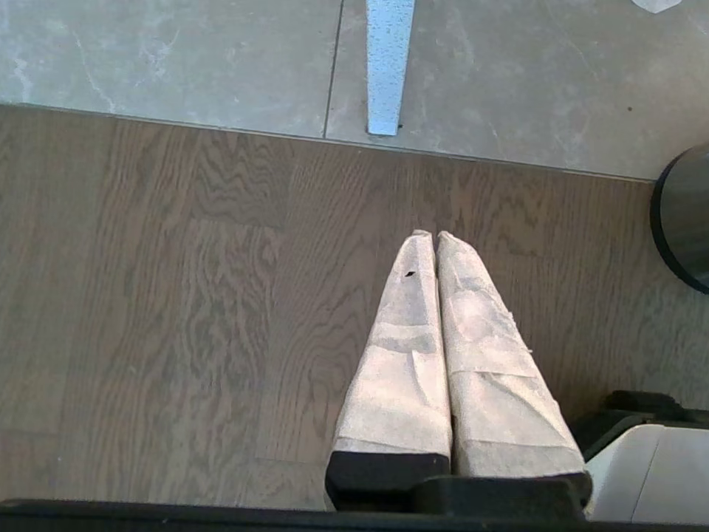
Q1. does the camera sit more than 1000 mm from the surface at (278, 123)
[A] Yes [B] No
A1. B

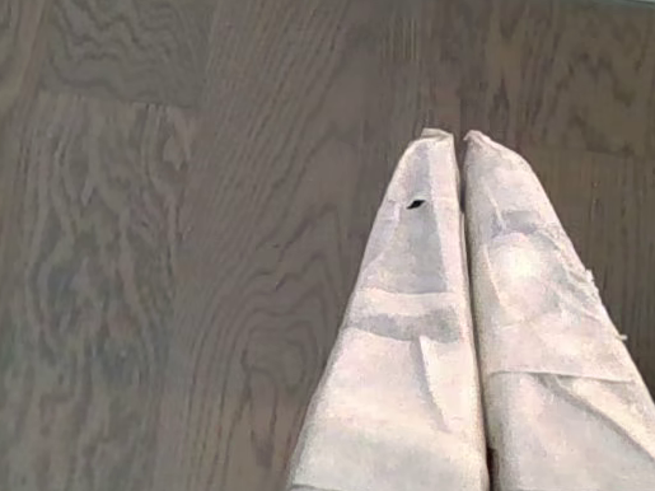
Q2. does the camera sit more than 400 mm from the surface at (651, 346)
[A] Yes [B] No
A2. A

